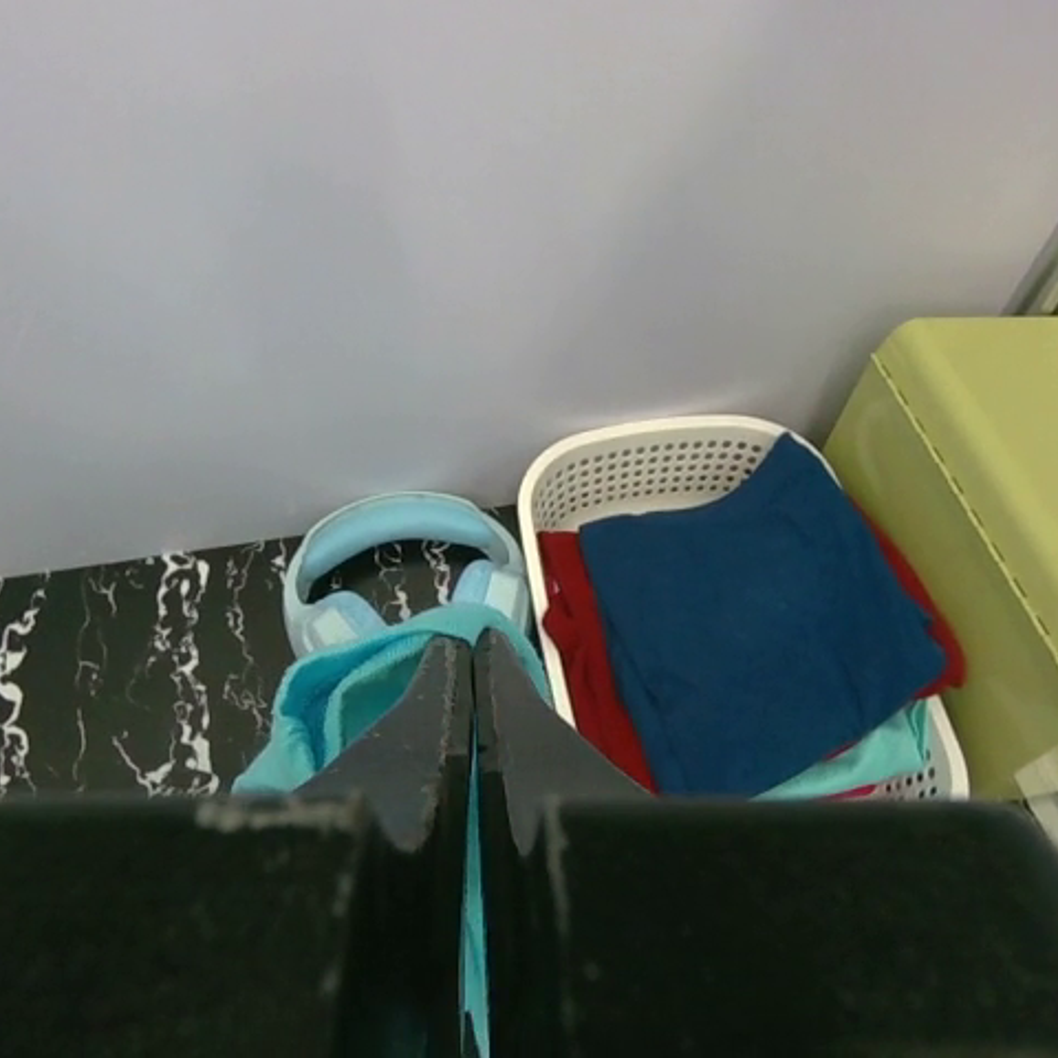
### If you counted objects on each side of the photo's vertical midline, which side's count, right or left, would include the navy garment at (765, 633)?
right

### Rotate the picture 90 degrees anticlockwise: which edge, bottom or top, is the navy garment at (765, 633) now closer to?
top

